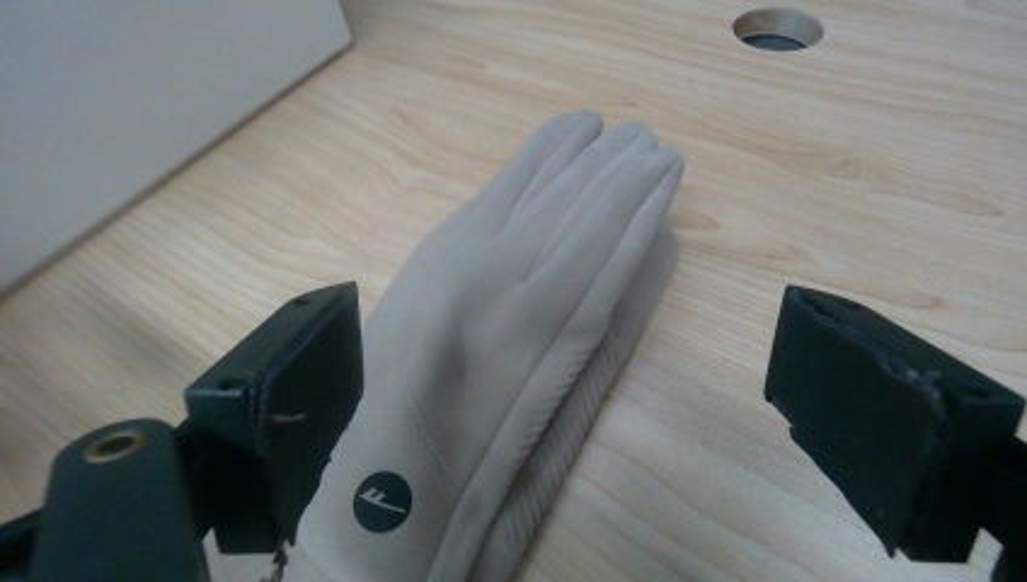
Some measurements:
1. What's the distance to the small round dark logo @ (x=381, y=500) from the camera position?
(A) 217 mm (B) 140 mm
B
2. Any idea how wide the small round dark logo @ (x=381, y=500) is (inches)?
0.6 in
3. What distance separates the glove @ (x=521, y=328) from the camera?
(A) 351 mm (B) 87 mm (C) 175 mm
C
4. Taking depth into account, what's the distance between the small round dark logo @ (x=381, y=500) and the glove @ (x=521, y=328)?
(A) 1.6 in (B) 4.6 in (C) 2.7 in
C
